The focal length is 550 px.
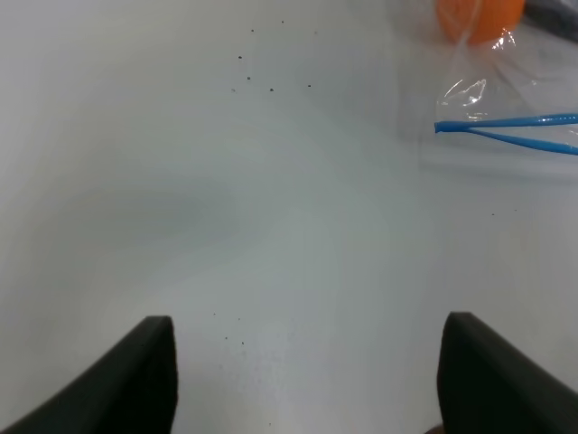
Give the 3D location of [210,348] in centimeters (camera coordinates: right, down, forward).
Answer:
(-5.4, 9.4, 38.4)

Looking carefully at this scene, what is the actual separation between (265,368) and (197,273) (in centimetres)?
8.5

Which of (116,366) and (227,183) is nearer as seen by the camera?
(116,366)

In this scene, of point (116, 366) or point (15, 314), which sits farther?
point (15, 314)

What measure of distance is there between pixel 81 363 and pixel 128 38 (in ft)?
0.898

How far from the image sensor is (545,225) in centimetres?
42.5

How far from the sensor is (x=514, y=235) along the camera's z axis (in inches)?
16.59

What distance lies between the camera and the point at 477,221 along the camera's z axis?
16.74 inches

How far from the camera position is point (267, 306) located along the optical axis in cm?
39.6

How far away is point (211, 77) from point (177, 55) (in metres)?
0.037

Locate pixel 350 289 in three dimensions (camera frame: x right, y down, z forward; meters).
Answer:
(0.046, 0.055, 0.402)

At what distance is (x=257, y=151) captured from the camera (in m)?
0.443

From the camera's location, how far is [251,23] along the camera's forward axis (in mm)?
490

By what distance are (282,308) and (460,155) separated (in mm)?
191

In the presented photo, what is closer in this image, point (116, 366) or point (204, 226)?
point (116, 366)

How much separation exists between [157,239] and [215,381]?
113 millimetres

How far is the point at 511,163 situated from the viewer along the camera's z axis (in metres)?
0.445

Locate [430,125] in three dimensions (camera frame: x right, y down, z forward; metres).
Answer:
(0.118, -0.073, 0.457)

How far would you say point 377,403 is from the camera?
37.3 cm

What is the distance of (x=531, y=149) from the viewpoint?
17.71 inches

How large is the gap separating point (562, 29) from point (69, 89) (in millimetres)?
430
